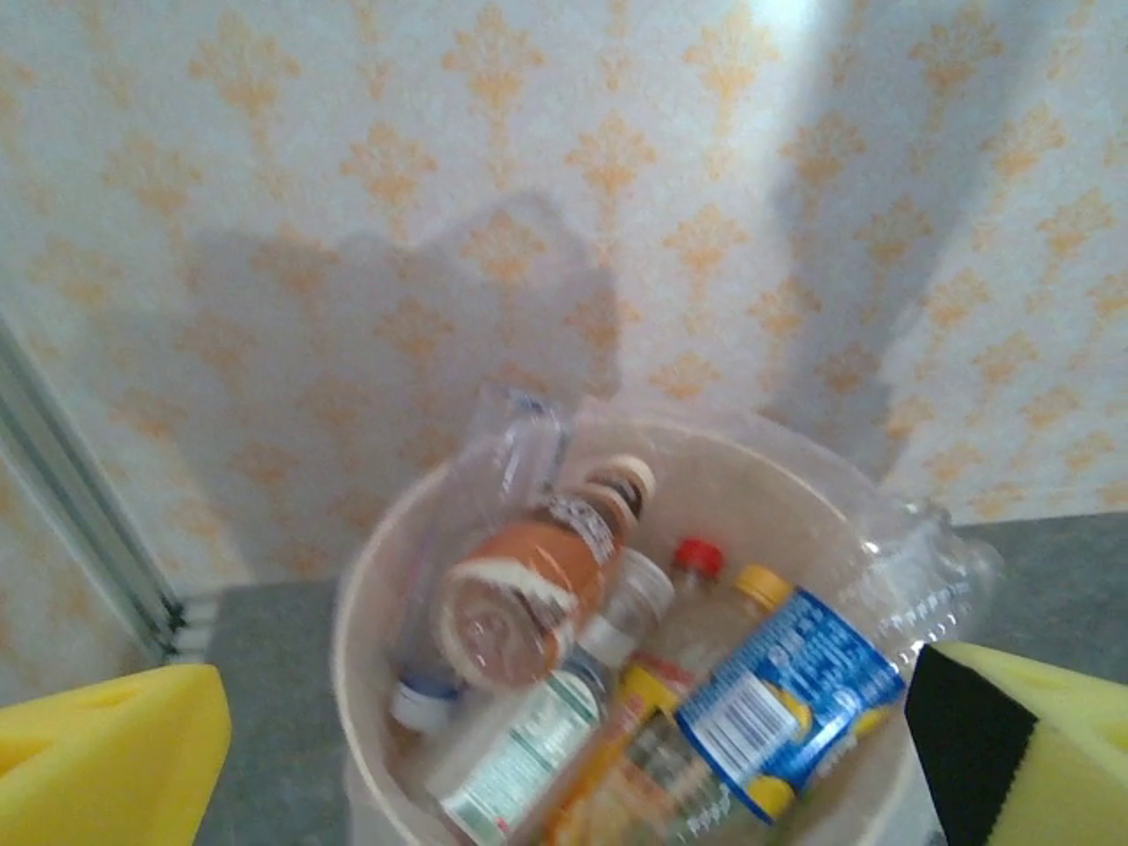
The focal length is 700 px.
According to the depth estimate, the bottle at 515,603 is 265 millimeters from the camera.
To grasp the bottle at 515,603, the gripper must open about 51 millimeters.
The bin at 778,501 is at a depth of 387 millimeters.
